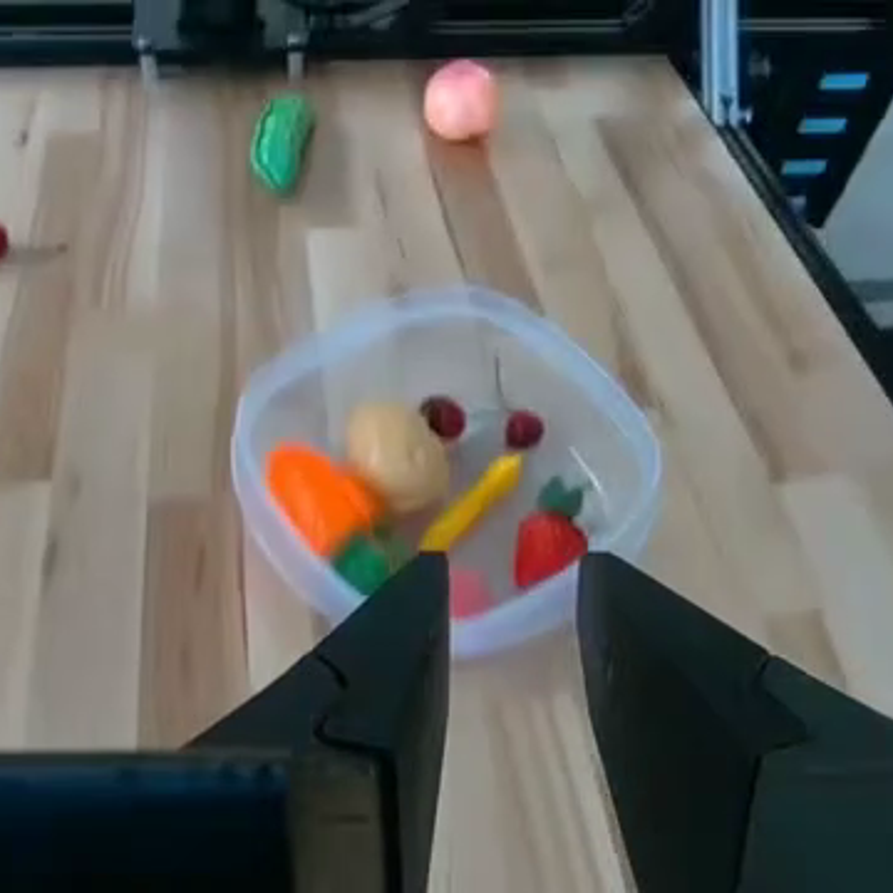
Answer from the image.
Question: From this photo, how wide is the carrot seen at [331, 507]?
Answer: Approximately 30 millimetres.

